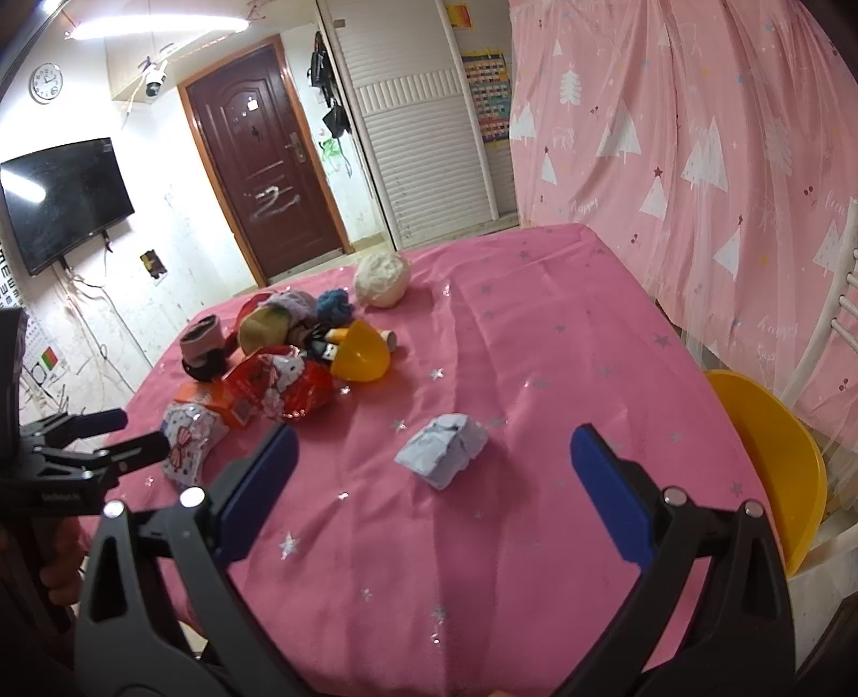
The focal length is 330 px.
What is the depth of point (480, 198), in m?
2.134
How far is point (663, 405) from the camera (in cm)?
14.4
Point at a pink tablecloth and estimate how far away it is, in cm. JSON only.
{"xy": [537, 333], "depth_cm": 21.8}
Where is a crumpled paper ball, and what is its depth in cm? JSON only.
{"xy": [443, 449], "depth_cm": 13.3}
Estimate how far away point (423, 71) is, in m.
1.546
